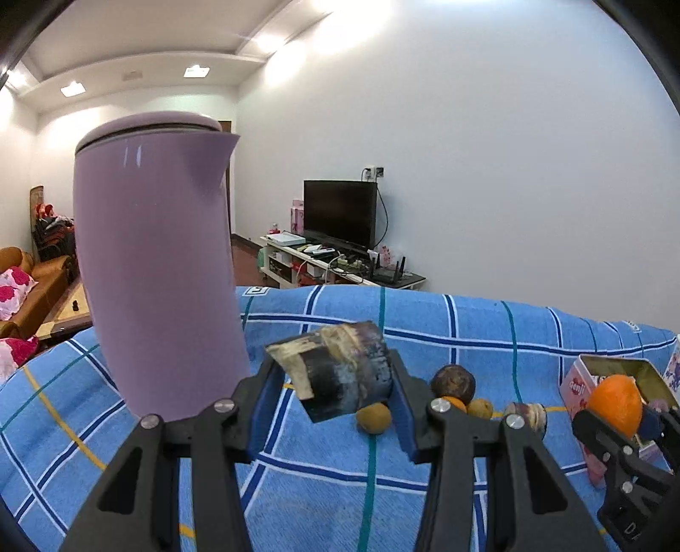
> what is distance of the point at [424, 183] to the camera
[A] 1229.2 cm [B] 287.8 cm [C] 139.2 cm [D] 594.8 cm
C
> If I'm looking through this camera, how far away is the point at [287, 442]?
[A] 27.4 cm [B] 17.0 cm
B
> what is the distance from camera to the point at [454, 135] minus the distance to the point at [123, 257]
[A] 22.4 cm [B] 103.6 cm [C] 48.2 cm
B
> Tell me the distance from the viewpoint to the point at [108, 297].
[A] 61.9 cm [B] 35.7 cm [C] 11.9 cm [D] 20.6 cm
C
